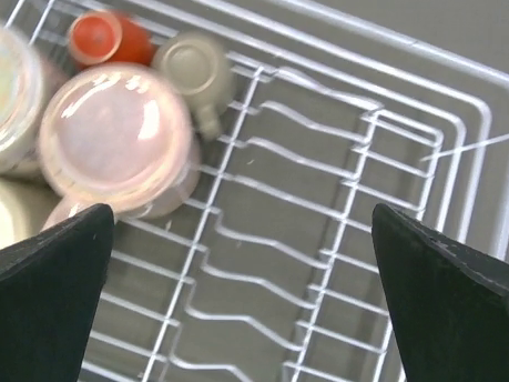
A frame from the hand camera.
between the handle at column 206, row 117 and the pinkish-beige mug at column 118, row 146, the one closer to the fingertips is the pinkish-beige mug.
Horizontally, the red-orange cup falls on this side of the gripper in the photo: left
